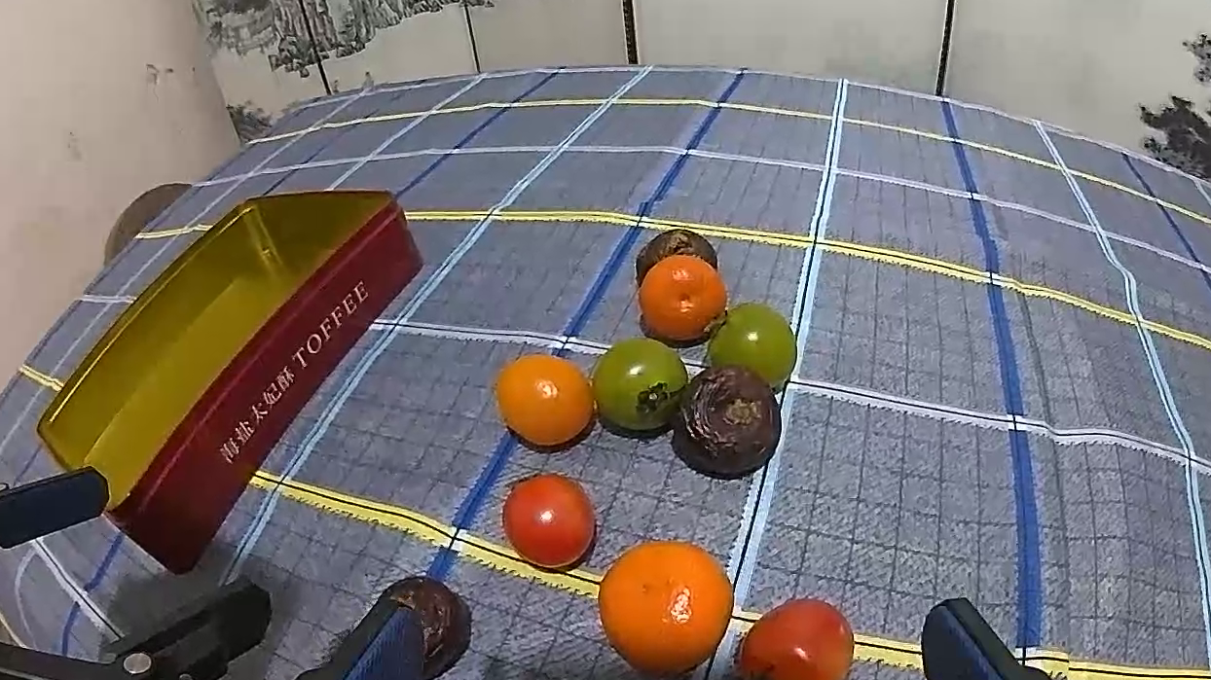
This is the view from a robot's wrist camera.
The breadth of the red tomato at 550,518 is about 3.1cm.
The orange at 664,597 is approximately 3.8cm in width.
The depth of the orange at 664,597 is 16.1cm.
